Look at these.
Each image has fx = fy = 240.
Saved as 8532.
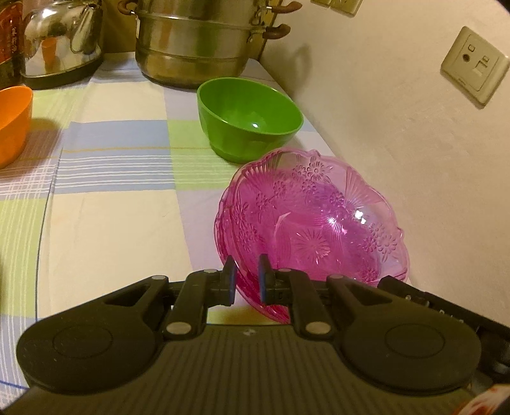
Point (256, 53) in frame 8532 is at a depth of 65.3 cm.
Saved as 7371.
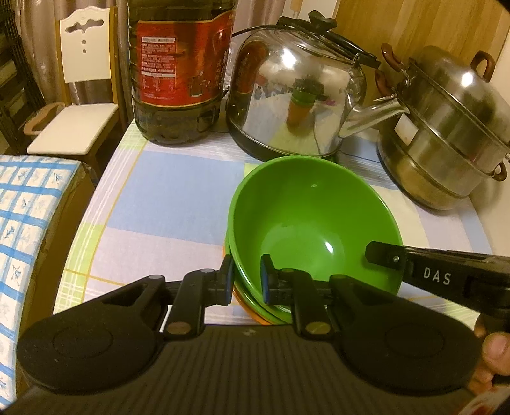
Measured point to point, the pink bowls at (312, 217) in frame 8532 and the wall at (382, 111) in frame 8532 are 24.0 cm apart.
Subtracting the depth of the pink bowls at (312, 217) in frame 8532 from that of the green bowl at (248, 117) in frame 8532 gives 12.9 cm.
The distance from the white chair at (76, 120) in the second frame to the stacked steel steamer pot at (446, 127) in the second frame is 135.4 cm.
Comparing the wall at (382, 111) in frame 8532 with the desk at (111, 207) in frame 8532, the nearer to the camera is the desk.
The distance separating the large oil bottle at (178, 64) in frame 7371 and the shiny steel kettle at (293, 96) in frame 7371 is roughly 16.8 cm.
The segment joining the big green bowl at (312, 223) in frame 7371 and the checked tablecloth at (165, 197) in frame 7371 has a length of 20.5 cm.
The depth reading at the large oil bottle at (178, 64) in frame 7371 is 26.8 cm.
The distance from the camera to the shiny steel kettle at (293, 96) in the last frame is 31.7 cm.
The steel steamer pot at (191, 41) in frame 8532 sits 35.2 cm from the camera.
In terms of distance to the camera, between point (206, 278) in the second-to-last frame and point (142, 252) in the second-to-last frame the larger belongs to point (142, 252) in the second-to-last frame.
